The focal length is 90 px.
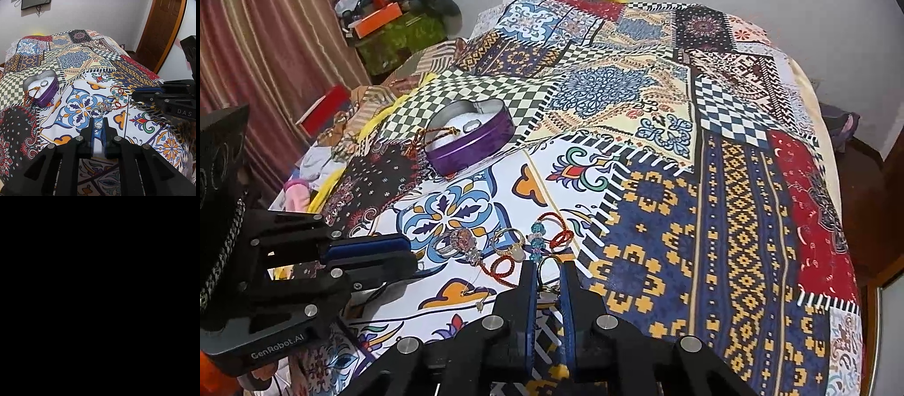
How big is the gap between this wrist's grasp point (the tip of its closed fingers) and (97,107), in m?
0.04

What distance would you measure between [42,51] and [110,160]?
1.802 ft

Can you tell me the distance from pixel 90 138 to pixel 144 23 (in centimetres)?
235.3

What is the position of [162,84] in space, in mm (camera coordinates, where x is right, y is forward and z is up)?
(125, 147, 26)

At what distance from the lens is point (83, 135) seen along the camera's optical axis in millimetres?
87

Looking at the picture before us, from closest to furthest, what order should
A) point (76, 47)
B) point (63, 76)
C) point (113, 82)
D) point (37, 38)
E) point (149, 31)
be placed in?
point (113, 82) → point (63, 76) → point (76, 47) → point (37, 38) → point (149, 31)

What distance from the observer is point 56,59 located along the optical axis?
0.31 meters

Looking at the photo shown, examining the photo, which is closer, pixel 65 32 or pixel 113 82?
pixel 113 82

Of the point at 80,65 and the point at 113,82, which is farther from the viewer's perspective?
the point at 80,65

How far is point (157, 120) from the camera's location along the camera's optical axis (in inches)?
4.90

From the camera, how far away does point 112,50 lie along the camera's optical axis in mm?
538

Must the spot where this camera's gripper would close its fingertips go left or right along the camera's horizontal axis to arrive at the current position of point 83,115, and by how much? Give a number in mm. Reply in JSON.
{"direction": "left", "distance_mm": 26}

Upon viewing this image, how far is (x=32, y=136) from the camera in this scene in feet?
0.44

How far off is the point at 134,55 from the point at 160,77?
1166 millimetres

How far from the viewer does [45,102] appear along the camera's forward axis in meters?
0.19

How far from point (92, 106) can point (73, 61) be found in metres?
0.21

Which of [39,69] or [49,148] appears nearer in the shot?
[49,148]

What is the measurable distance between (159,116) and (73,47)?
1.453 ft

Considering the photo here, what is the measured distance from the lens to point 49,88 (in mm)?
186

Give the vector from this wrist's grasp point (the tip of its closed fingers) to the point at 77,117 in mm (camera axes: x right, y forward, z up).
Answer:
(-35, 14, 2)

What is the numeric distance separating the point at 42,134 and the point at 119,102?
152mm

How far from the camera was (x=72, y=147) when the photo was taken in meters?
0.07

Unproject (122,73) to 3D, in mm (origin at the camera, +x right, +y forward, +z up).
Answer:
(78, 278, 76)

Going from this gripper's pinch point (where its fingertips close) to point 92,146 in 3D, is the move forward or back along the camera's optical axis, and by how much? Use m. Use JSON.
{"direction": "back", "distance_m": 0.052}

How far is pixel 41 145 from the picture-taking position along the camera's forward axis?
4.41 inches

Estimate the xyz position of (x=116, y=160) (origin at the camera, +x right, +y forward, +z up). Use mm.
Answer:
(21, 87, -72)

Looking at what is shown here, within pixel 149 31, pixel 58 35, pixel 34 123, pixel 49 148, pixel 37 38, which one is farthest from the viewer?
pixel 149 31
